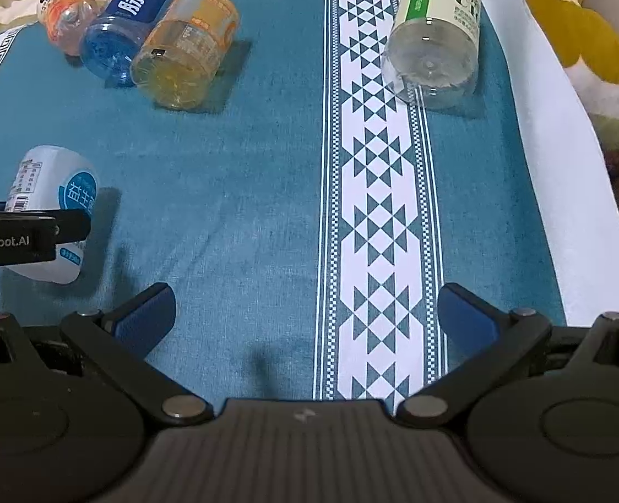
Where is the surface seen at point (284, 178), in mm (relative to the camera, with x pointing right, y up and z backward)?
(-15, 44, -241)

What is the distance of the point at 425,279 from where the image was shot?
0.21 m

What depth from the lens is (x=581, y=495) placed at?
37mm

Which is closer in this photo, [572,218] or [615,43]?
[572,218]

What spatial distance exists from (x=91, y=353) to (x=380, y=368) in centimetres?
15.4

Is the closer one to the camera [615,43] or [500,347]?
[500,347]

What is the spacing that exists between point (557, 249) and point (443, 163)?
0.09 metres

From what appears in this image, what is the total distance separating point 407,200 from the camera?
225mm

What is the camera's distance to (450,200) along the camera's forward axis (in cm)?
22.0

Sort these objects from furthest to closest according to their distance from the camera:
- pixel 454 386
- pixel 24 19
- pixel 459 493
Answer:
pixel 24 19 > pixel 454 386 > pixel 459 493

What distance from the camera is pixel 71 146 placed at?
278mm

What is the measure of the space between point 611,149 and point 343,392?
497 millimetres

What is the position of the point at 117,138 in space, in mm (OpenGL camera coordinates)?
(-143, 80, -273)

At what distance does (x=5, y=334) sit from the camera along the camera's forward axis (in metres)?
0.07

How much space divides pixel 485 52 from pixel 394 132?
0.319 feet

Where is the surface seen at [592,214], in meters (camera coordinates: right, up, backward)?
(0.131, 0.013, -0.157)

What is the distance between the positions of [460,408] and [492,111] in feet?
0.74

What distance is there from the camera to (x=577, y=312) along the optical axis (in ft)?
0.49

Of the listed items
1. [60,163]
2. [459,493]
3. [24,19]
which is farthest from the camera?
[24,19]

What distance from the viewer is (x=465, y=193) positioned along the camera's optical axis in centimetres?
22.0

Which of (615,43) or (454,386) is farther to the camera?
(615,43)

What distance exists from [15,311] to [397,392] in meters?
0.25

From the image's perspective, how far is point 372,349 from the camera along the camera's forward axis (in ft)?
0.66
